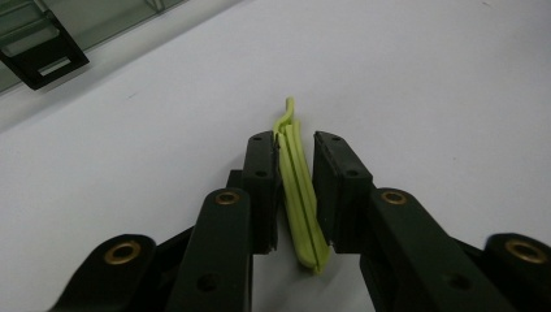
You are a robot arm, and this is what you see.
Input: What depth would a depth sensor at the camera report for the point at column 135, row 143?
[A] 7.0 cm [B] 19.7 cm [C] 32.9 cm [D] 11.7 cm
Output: [D] 11.7 cm
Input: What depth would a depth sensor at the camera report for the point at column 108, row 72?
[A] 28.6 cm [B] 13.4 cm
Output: [B] 13.4 cm
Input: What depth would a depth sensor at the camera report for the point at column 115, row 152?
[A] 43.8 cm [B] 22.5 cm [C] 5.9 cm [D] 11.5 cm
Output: [D] 11.5 cm
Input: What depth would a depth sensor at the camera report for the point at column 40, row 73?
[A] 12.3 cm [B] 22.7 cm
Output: [A] 12.3 cm
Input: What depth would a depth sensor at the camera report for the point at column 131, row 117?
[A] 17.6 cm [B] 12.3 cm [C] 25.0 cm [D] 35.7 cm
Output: [B] 12.3 cm
